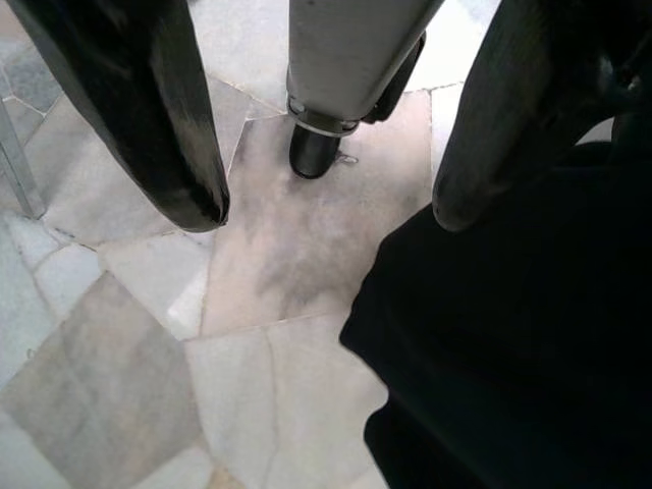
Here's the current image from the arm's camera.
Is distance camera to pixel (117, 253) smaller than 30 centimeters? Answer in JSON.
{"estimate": false}
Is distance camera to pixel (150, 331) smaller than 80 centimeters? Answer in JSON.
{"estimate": true}
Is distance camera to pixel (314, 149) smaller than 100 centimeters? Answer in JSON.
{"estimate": true}
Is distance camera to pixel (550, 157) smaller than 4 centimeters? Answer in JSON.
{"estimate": false}
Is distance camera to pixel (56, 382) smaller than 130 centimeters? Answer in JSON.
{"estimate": true}
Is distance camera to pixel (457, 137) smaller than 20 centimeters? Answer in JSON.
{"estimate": true}
